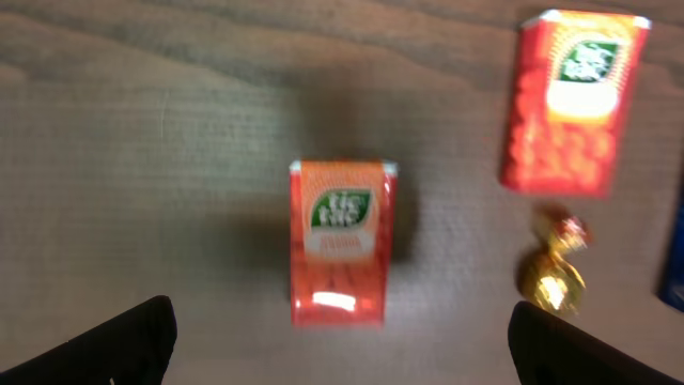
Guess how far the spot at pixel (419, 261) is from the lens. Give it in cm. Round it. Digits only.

15

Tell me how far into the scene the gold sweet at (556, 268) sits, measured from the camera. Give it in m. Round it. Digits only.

0.14

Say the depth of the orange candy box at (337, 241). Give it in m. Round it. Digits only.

0.13

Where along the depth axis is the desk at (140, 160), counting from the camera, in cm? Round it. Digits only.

13

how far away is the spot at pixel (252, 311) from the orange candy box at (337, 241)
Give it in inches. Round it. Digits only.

2

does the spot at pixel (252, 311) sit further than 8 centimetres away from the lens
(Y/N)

Y

